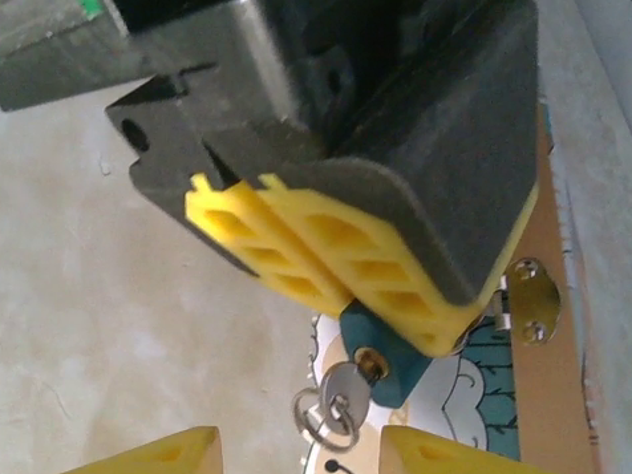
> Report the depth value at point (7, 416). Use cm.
15.0
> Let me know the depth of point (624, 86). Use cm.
58.2
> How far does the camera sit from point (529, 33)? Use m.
0.092
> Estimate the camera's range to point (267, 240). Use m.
0.093
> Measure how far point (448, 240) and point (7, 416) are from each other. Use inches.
5.7
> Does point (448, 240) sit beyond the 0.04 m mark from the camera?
yes
